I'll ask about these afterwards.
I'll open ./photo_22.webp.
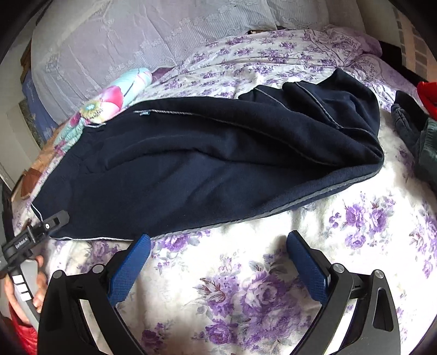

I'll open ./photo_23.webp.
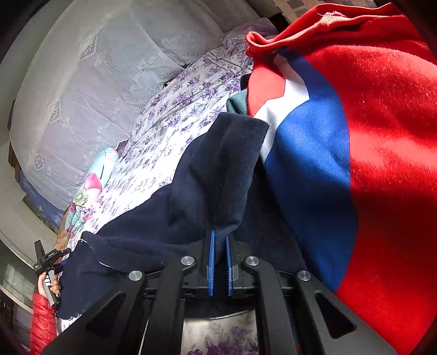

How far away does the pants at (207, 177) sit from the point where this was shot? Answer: 11.6 cm
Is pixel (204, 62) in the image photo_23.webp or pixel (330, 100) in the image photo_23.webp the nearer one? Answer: pixel (330, 100) in the image photo_23.webp
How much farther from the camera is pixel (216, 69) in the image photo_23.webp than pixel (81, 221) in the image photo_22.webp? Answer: 35.4 cm
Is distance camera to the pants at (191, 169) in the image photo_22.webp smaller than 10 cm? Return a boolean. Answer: false
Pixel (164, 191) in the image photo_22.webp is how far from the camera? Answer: 14.2 cm
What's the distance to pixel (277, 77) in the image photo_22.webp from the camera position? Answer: 30.8 cm
